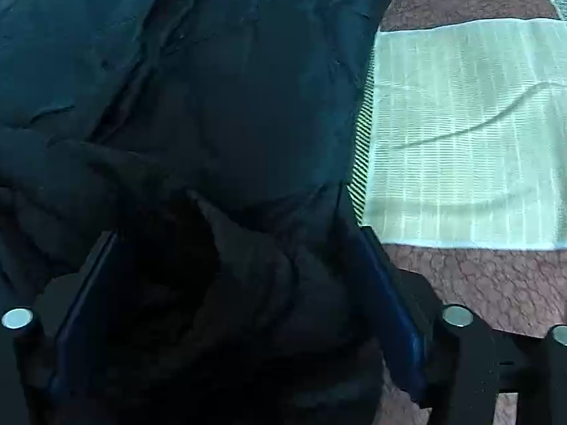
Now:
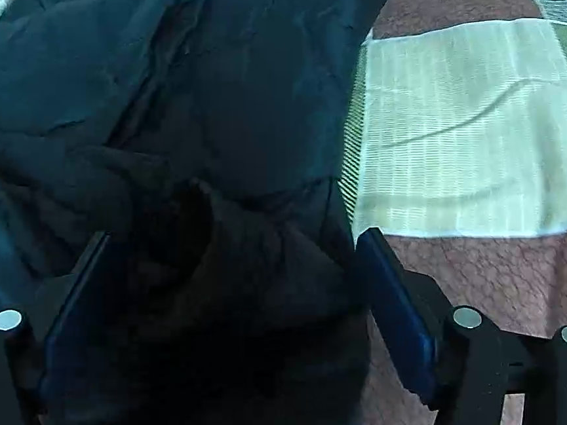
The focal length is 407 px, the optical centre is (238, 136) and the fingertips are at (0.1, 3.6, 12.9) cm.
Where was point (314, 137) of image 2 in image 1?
[322, 135]
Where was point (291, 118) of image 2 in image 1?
[297, 114]
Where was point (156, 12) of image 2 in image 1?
out of view
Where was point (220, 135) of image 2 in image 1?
[218, 130]
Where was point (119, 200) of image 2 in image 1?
[106, 203]
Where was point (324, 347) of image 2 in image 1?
[333, 373]
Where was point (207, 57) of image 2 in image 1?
[204, 45]
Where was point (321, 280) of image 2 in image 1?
[331, 300]
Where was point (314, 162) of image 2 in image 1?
[322, 164]
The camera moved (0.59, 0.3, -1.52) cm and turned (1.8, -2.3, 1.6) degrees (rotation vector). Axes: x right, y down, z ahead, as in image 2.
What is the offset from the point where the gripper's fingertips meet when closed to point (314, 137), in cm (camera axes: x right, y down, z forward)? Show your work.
Same point in image 1: (322, 135)
Lens distortion: small
With the camera's turn undone = (322, 135) rotated by (-1.8, 2.3, -1.6) degrees = (339, 145)
Disparity in x = 339 − 314 = 25 px
Pixels from centre = 339 − 238 = 101 px
Depth = (focal length × move right − pixels from centre × move ahead) / disparity = (407 × 0.59 − 101 × (-1.52)) / 25 = (240.13 − (-153.52)) / 25 = 393.65 / 25 = 15.7 cm
Right of the camera = (x − centre x) × depth / focal length = (314 − 238) × 15.7 / 407 = 2.9 cm
Down from the camera = (y − centre y) × depth / focal length = (137 − 136) × 15.7 / 407 = 0.0 cm
Offset = (right, down, depth) − fingertips = (2.9, 0.0, 15.7) − (0.1, 3.6, 12.9) = (2.8, -3.6, 2.8) cm
Would closing now pinch that exact spot? no
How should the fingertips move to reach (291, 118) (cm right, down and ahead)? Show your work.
Same point in image 1: (297, 114)
Lens distortion: small
With the camera's turn undone = (297, 114) rotated by (-1.8, 2.3, -1.6) degrees = (313, 125)
Disparity in x = 313 − 291 = 22 px
Pixels from centre = 313 − 238 = 75 px
Depth = (focal length × move right − pixels from centre × move ahead) / disparity = (407 × 0.59 − 75 × (-1.52)) / 22 = (240.13 − (-114)) / 22 = 354.13 / 22 = 16.1 cm
Right of the camera = (x − centre x) × depth / focal length = (291 − 238) × 16.1 / 407 = 2.1 cm
Down from the camera = (y − centre y) × depth / focal length = (118 − 136) × 16.1 / 407 = -0.7 cm
Offset = (right, down, depth) − fingertips = (2.1, -0.7, 16.1) − (0.1, 3.6, 12.9) = (2.0, -4.3, 3.2) cm
Would closing now pinch that exact spot? no
